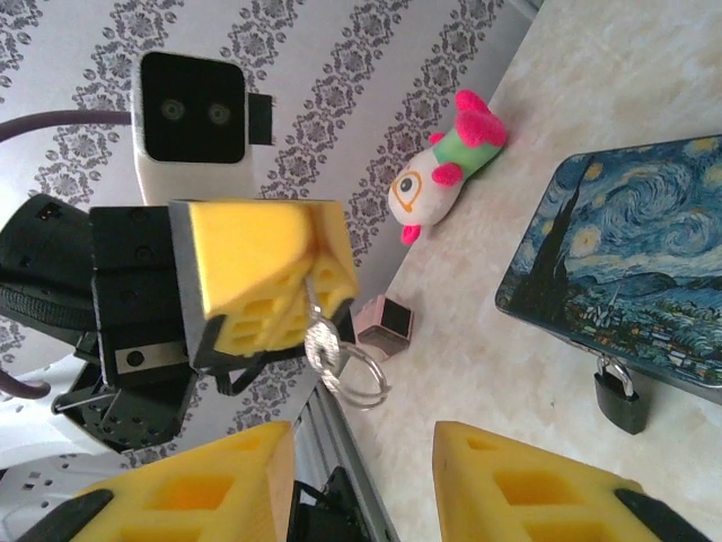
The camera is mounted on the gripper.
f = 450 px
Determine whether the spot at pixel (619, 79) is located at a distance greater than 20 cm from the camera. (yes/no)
yes
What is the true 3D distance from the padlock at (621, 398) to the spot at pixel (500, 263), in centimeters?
Estimated: 22.8 cm.
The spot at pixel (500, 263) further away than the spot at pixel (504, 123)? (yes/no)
no
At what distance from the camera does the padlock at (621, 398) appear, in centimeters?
The camera is 26.5 cm from the padlock at (621, 398).
